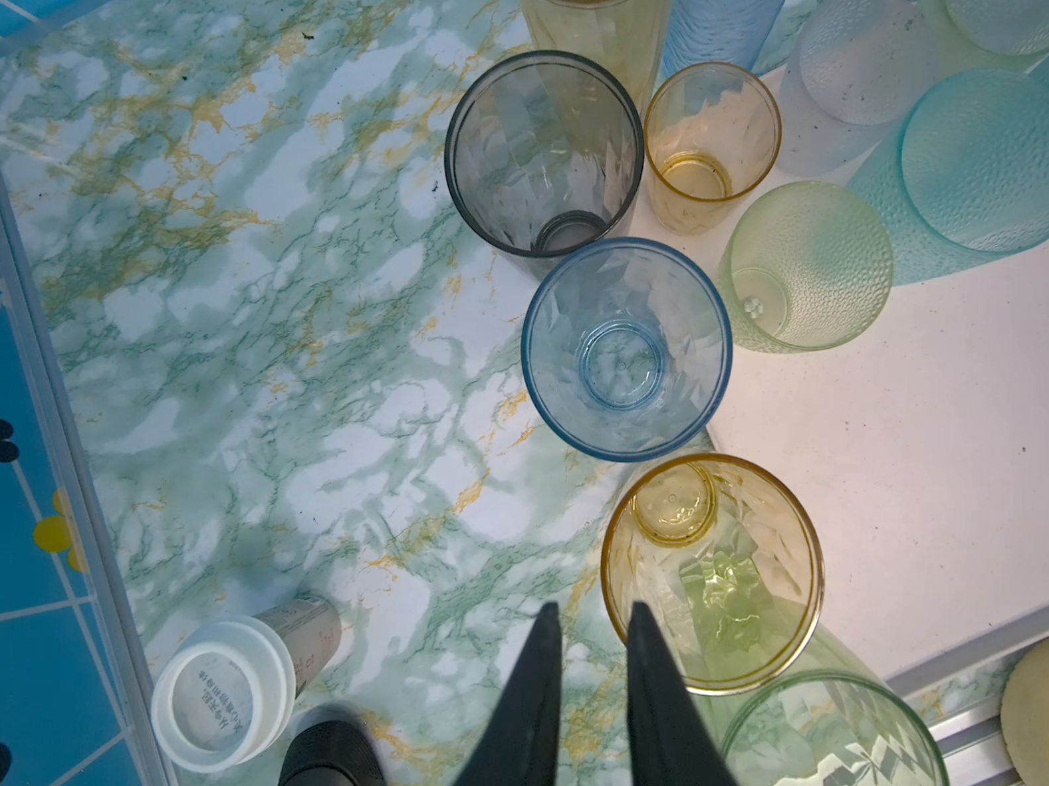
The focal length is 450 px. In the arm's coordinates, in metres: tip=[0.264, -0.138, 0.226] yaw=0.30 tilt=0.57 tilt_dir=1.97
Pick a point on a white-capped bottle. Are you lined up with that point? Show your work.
White-capped bottle: pixel (221, 693)
Where the gripper would land: (604, 483)
Offset right in the image ≈ -0.214 m
Offset up in the image ≈ -0.101 m
Image right, in the arm's axes = (cos(yaw), sin(yaw)) = (cos(0.30), sin(0.30)) = (0.955, 0.296)
Image up, in the arm's axes = (-sin(yaw), cos(yaw)) = (-0.296, 0.955)
Move = offset right * image right + offset up * image up = -0.214 * (0.955, 0.296) + (-0.101) * (-0.296, 0.955) = (-0.174, -0.160) m
New position = tip + move = (0.264, -0.138) + (-0.174, -0.160) = (0.090, -0.298) m
Distance to move = sqrt((-0.174)^2 + (-0.160)^2) = 0.236 m
Lined up (within 0.02 m)? 0.236 >= 0.02, so no
